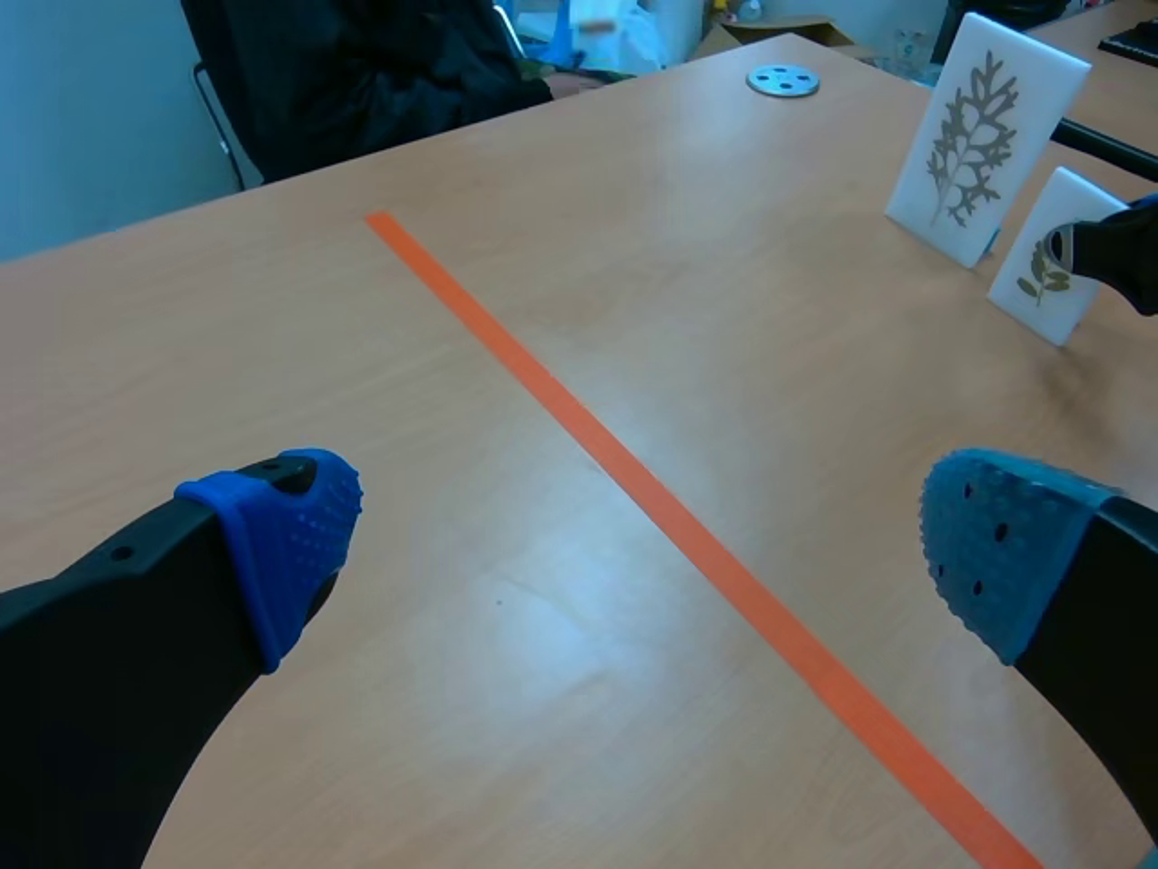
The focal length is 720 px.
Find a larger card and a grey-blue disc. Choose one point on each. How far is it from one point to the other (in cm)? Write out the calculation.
Larger card: at (981, 134), depth ≈ 47.5 cm
Grey-blue disc: at (782, 78), depth ≈ 68.0 cm
Gap across the image ≈ 16.4 cm
Depth gap = 68.0 − 47.5 = 20.5 cm
Total distance = √(gap across the image² + depth gap²) = √(16.4² + 20.5²) = 26.3 cm
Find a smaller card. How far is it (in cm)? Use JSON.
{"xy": [1055, 312], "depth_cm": 44.8}
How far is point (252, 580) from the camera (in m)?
0.087
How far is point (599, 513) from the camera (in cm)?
36.7
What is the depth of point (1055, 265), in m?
0.436
